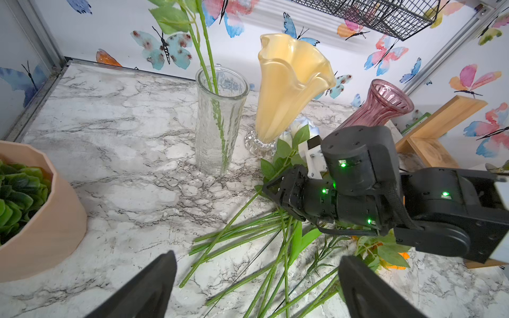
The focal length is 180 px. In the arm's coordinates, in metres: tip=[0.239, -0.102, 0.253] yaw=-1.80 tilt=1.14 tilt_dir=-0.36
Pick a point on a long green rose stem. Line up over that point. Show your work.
Long green rose stem: pixel (297, 298)
Where the gripper would land: (213, 292)
Offset right in the image ≈ 0.138 m
Offset up in the image ≈ -0.008 m
Image right, in the arm's axes = (cos(yaw), sin(yaw)) = (cos(-1.80), sin(-1.80)) = (-0.227, -0.974)
Image up, in the arm's axes = (-sin(yaw), cos(yaw)) = (0.974, -0.227)
Move = offset right × image right + offset up × image up = 0.138 × (-0.227, -0.974) + (-0.008) × (0.974, -0.227) = (-0.039, -0.133) m
Goal = tip + move = (0.239, -0.102) + (-0.039, -0.133) = (0.200, -0.235) m
Distance to move = √((-0.039)² + (-0.133)²) = 0.139 m
Lined up to begin with (within 0.02 m)? 0.139 ≥ 0.02, so no
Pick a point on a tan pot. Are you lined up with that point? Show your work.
Tan pot: pixel (50, 236)
Where the gripper would land: (213, 292)
Offset right in the image ≈ -0.203 m
Offset up in the image ≈ 0.043 m
Image right, in the arm's axes = (cos(yaw), sin(yaw)) = (cos(-1.80), sin(-1.80)) = (-0.227, -0.974)
Image up, in the arm's axes = (-sin(yaw), cos(yaw)) = (0.974, -0.227)
Move = offset right × image right + offset up × image up = -0.203 × (-0.227, -0.974) + 0.043 × (0.974, -0.227) = (0.088, 0.188) m
Goal = tip + move = (0.239, -0.102) + (0.088, 0.188) = (0.327, 0.086) m
Distance to move = √(0.088² + 0.188²) = 0.208 m
Lined up (within 0.02 m)? 0.208 ≥ 0.02, so no
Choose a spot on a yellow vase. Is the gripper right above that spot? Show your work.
Yellow vase: pixel (297, 60)
Where the gripper would land: (213, 292)
Offset right in the image ≈ 0.092 m
Offset up in the image ≈ 0.341 m
Image right, in the arm's axes = (cos(yaw), sin(yaw)) = (cos(-1.80), sin(-1.80)) = (-0.227, -0.974)
Image up, in the arm's axes = (-sin(yaw), cos(yaw)) = (0.974, -0.227)
Move = offset right × image right + offset up × image up = 0.092 × (-0.227, -0.974) + 0.341 × (0.974, -0.227) = (0.311, -0.167) m
Goal = tip + move = (0.239, -0.102) + (0.311, -0.167) = (0.550, -0.269) m
Distance to move = √(0.311² + (-0.167)²) = 0.353 m
Lined up (within 0.02 m)? 0.353 ≥ 0.02, so no
